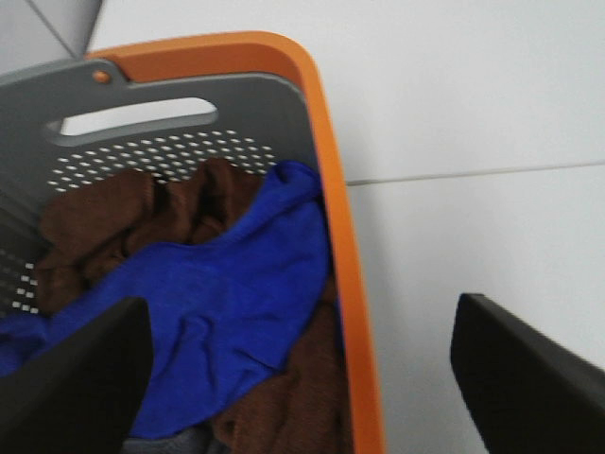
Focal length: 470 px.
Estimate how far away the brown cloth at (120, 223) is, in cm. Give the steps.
Real size ≈ 17.6 cm
Edge pixels: (35, 264), (238, 168)
Size in pixels = √((238 − 35)² + (264 − 168)²) = 225 px
Depth = focal length × real size ÷ size in pixels = 470 × 17.6 ÷ 225 = 36.8 cm
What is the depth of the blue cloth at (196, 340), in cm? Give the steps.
Real size ≈ 12.4 cm
Edge pixels: (144, 248), (231, 403)
Size in pixels = √((231 − 144)² + (403 − 248)²) = 178 px
Depth = focal length × real size ÷ size in pixels = 470 × 12.4 ÷ 178 = 32.7 cm
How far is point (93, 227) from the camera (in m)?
0.348
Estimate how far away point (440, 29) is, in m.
0.486
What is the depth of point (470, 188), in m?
0.401
